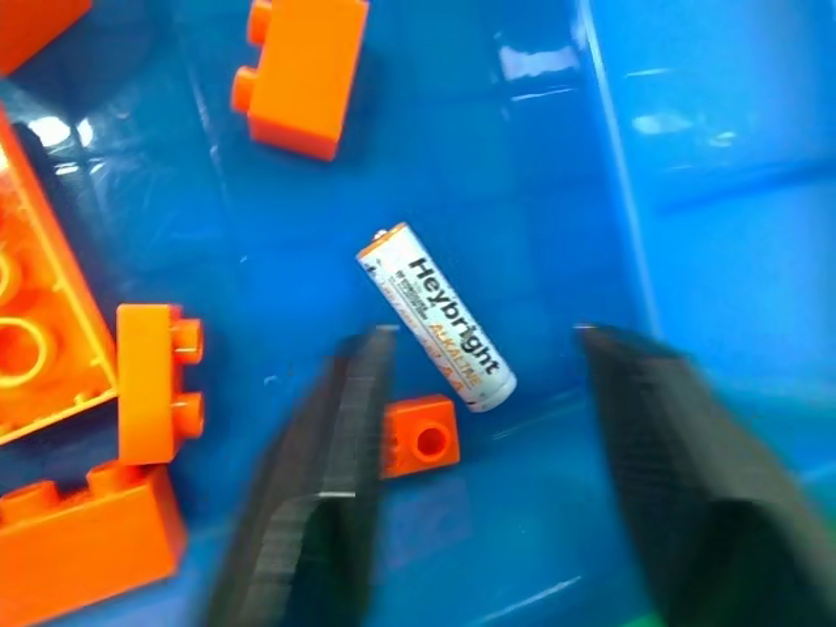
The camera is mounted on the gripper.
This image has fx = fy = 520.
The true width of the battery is 14 mm.
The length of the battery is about 53 mm.
